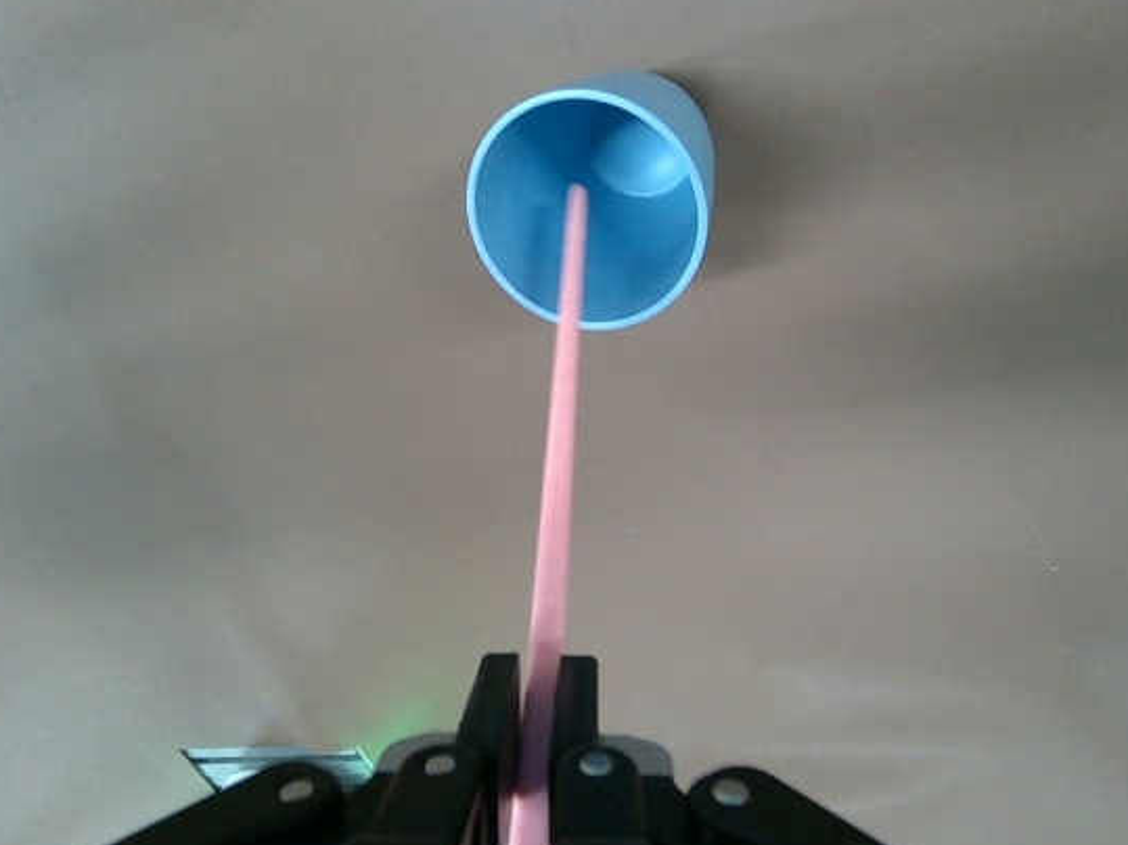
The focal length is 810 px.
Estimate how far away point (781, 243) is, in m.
0.355
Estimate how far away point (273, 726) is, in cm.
65.1
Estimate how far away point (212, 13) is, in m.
0.359
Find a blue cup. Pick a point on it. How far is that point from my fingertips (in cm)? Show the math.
Where the fingertips would meet: at (541, 705), depth ≈ 16.4 cm
Blue cup: at (616, 134), depth ≈ 33.7 cm
Ahead = object depth - fingertip depth = 33.7 - 16.4 = 17.3 cm
Right of the fingertips ≈ 2.0 cm
Down from the fingertips ≈ -17.5 cm
Total distance = sqrt(ahead^2 + right^2 + down^2) = sqrt(17.3^2 + 2.0^2 + (-17.5)^2) = 24.7 cm
